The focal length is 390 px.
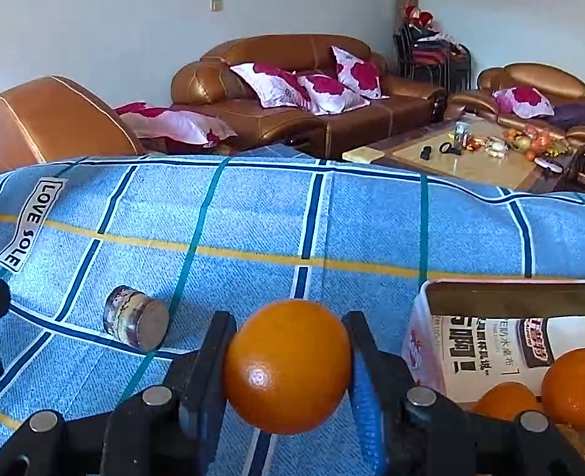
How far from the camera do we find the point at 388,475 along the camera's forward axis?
6.3 centimetres

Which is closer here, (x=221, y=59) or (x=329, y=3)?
(x=221, y=59)

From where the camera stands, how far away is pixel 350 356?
9.9cm

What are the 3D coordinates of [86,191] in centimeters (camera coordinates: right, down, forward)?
(-17.4, -3.8, 29.2)

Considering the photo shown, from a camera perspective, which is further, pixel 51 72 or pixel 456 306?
pixel 51 72

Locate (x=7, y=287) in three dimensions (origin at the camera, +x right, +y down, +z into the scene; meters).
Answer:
(-0.139, 0.026, 0.150)

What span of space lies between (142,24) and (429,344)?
2483 millimetres

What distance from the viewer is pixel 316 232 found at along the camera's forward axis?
26.4 centimetres

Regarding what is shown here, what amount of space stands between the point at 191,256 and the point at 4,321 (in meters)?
0.148

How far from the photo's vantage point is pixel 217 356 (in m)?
0.091

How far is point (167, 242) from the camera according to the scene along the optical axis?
0.878 feet

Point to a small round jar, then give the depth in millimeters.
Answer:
[137,318], 201 millimeters

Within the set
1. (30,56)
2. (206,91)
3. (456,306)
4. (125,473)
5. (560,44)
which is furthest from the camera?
(560,44)

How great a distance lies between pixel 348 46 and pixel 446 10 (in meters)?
1.538

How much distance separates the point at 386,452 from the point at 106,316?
0.621 feet

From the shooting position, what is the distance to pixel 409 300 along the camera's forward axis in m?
0.237

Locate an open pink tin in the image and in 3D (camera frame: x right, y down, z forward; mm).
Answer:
[425, 343], at (61, 49, 166)

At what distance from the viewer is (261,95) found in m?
2.079

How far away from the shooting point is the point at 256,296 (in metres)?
0.245
